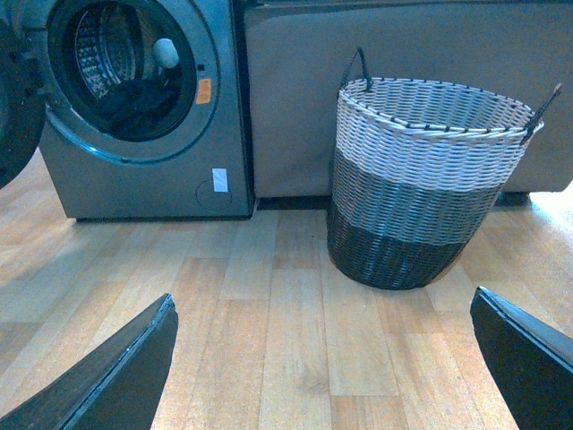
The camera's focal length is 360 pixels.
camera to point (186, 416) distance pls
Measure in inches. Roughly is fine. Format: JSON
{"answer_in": 24}
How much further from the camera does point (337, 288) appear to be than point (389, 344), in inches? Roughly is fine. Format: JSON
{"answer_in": 6}
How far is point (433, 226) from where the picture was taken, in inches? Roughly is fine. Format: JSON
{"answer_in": 30}
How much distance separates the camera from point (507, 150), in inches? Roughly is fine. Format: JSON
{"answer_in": 27}
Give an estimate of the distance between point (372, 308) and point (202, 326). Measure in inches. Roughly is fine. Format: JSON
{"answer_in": 16}
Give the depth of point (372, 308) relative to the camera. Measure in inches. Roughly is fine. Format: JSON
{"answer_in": 33}
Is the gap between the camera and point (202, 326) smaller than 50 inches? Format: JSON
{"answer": true}
